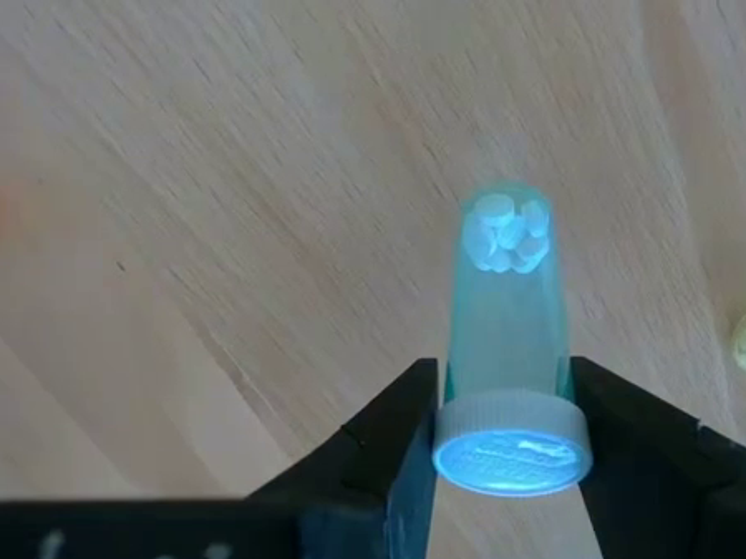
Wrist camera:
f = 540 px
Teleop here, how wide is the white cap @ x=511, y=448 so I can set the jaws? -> 24 mm
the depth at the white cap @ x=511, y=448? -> 84 mm
